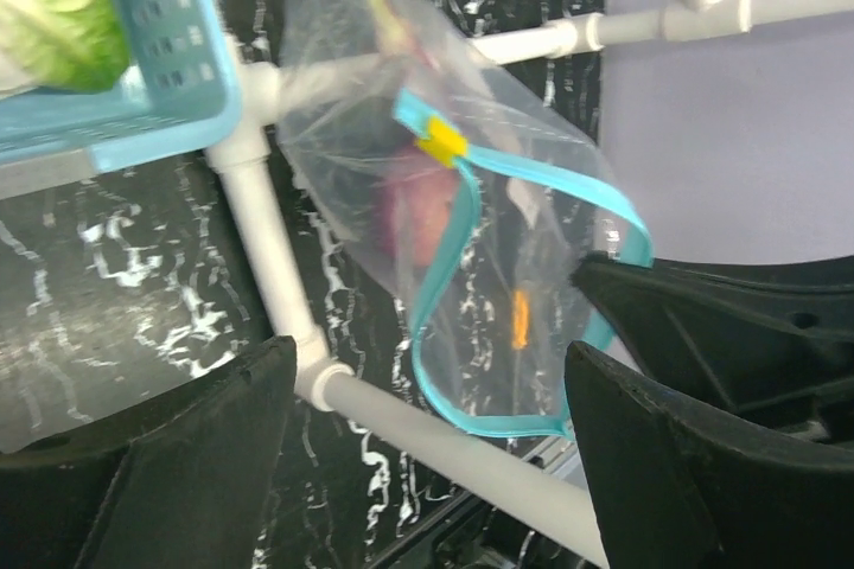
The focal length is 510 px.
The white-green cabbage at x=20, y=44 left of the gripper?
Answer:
yes
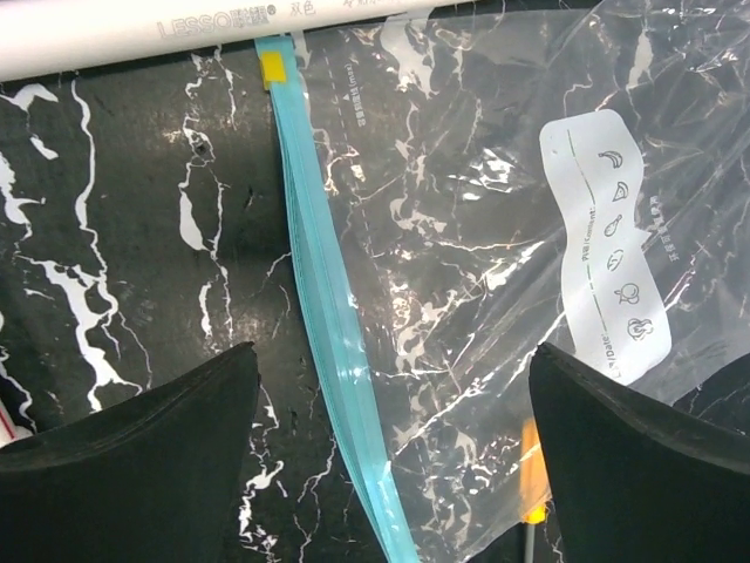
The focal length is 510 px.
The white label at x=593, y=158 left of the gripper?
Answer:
no
